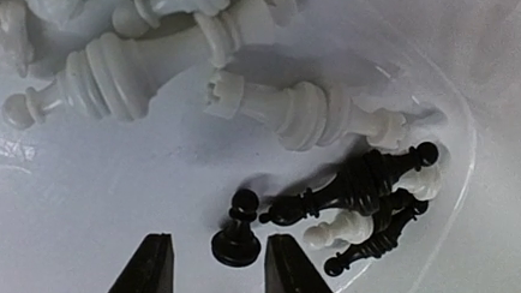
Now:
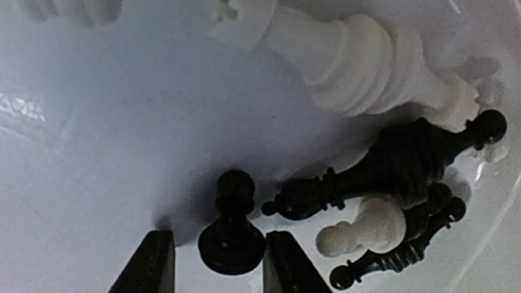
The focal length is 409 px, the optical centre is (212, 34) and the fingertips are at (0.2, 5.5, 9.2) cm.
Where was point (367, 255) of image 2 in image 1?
[351, 247]
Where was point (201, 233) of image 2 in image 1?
[213, 236]
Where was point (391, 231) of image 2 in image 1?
[362, 227]
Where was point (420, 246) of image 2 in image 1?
[392, 236]
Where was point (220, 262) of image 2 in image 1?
[230, 257]
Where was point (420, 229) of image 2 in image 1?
[386, 224]
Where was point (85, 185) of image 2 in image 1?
[130, 217]
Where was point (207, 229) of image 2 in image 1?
[219, 232]
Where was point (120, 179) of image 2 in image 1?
[153, 208]
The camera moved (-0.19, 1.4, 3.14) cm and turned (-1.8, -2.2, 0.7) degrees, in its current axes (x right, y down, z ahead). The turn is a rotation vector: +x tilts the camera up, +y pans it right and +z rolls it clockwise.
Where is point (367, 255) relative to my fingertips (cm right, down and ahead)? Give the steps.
In image 1: (351, 247)
Lens distortion: too large to triangulate
Depth ≈ 10.4 cm
Right of the camera ≈ 4.6 cm
Down from the camera ≈ 6.6 cm
From the fingertips = (right, down, depth) - fingertips = (4.6, 6.6, 10.4) - (0.2, 5.5, 9.2) = (4.4, 1.1, 1.2) cm
Between the fingers? maybe
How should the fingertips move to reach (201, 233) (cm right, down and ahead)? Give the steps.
In image 1: (213, 236)
Lens distortion: too large to triangulate
Depth ≈ 9.0 cm
Right of the camera ≈ -0.3 cm
Down from the camera ≈ 4.8 cm
From the fingertips = (right, down, depth) - fingertips = (-0.3, 4.8, 9.0) - (0.2, 5.5, 9.2) = (-0.5, -0.7, -0.2) cm
Between the fingers? yes
